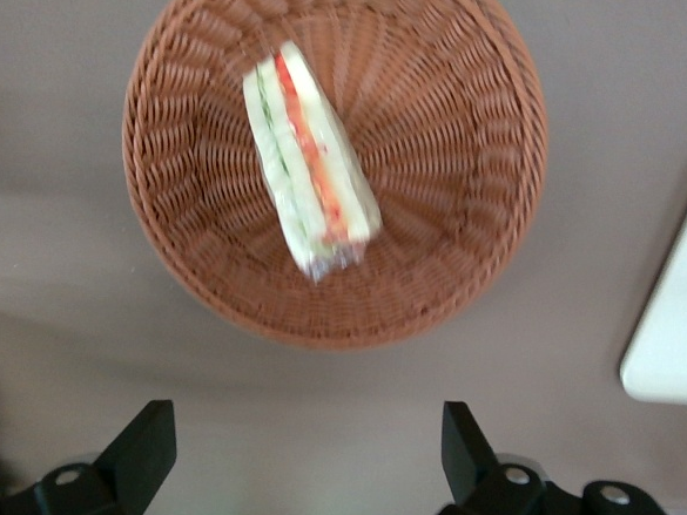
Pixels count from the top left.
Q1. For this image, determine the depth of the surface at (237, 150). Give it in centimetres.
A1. Depth: 35 cm.

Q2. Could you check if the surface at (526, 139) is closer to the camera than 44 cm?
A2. Yes

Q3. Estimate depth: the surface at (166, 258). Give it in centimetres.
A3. I'd estimate 35 cm.

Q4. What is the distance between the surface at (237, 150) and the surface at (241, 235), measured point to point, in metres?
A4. It comes to 0.07 m.

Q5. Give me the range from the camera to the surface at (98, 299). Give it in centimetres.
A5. The camera is 42 cm from the surface at (98, 299).

